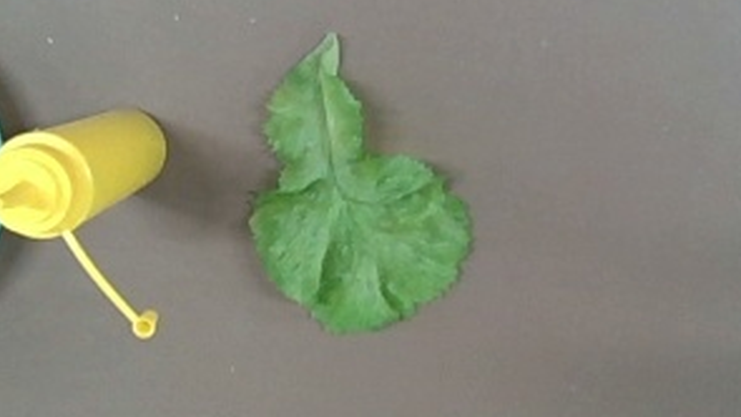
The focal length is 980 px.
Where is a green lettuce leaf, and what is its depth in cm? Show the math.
Location: (355, 217)
Edge pixels: (266, 109), (418, 309)
Size in pixels = sqrt((418 - 266)**2 + (309 - 109)**2) = 251 px
True size ~ 14.6 cm
Distance = focal length * true size / size in pixels = 980 * 14.6 / 251 = 57.0 cm
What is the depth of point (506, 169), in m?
0.563
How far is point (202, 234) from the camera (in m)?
0.571
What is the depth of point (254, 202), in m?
0.568
